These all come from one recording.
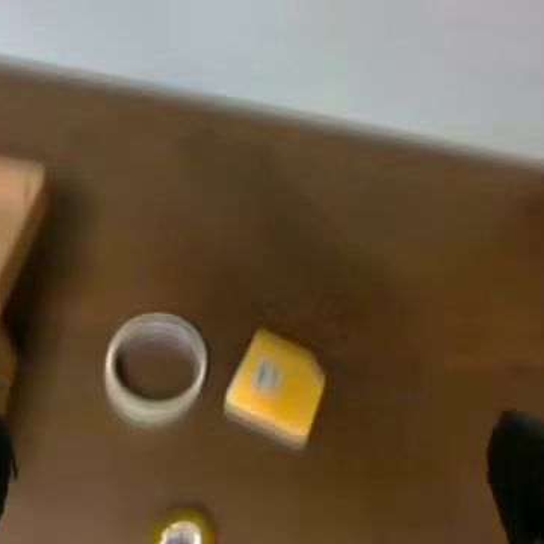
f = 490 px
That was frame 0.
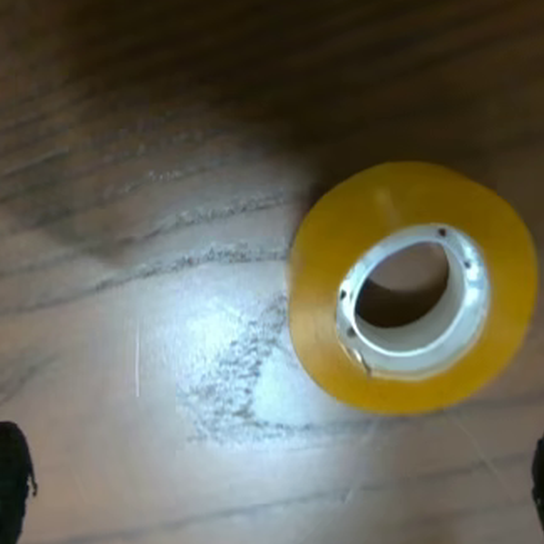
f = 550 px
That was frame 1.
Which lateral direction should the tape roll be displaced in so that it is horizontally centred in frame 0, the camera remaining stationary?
Right

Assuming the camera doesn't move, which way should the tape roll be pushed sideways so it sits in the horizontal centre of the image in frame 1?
Left

